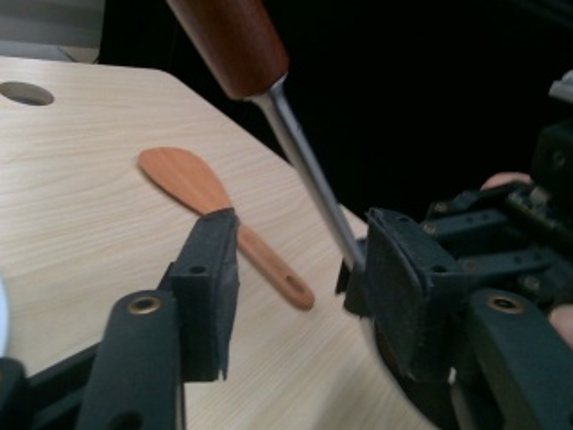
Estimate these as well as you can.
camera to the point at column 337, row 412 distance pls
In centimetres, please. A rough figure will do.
approximately 25 cm
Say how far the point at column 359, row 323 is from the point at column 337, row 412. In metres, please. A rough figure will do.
approximately 0.09 m
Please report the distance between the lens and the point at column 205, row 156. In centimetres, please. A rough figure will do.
approximately 44 cm
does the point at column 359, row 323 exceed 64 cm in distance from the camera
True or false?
false
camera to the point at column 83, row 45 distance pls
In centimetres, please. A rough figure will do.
approximately 156 cm
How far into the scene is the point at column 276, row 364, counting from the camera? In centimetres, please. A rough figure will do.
approximately 26 cm
